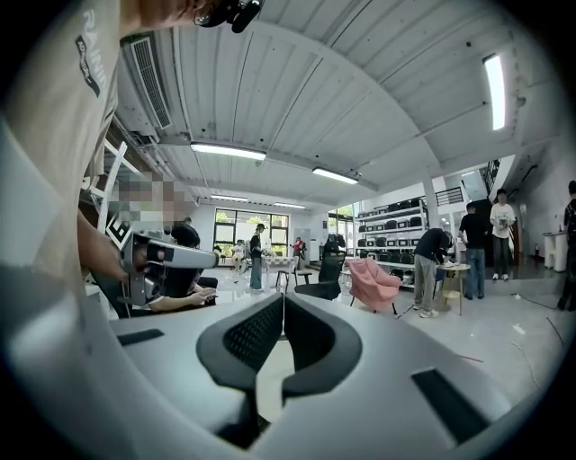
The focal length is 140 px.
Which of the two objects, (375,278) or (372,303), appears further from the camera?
(375,278)

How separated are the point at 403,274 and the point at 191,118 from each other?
17.129 feet

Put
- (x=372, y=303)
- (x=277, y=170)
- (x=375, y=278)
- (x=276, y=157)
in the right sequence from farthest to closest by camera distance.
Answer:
(x=277, y=170) → (x=276, y=157) → (x=375, y=278) → (x=372, y=303)

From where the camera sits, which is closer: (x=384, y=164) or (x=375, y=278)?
(x=375, y=278)

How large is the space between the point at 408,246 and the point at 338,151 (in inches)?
101.56

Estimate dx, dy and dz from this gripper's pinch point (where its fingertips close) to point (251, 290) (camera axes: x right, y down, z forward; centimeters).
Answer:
(-78.0, 142.7, 285.0)

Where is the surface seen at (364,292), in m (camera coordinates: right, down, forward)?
(1.089, 0.895, 1.607)

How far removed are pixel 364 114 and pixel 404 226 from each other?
2.53m

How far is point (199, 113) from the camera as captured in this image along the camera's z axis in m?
1.46

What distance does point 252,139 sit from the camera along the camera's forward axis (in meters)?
2.16

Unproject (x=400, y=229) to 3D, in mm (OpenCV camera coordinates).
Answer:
(2708, 54, 2633)

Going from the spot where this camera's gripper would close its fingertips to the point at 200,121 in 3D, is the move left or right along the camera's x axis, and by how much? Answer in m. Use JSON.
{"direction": "left", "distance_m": 1.330}

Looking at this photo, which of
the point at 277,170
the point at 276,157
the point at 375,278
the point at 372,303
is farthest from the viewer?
the point at 277,170

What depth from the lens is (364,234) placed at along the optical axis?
3634mm

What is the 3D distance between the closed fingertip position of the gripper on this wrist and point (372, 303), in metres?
2.04

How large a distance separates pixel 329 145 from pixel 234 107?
170.4 centimetres

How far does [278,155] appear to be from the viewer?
2.51m

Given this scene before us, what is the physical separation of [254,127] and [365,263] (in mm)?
2940

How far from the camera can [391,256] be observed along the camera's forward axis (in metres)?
2.85

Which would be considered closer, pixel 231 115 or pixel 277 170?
pixel 231 115

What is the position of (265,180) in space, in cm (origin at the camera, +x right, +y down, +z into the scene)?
(-57.8, -134.4, 373.5)

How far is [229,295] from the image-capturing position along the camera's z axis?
2.60 meters

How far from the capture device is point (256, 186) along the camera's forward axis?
4.15 metres

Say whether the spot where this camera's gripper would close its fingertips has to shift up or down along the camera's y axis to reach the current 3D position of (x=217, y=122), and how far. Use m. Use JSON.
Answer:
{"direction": "up", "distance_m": 1.695}

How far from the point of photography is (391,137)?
1.71m

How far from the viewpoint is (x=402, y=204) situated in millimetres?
2648

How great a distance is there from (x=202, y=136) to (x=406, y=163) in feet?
13.63
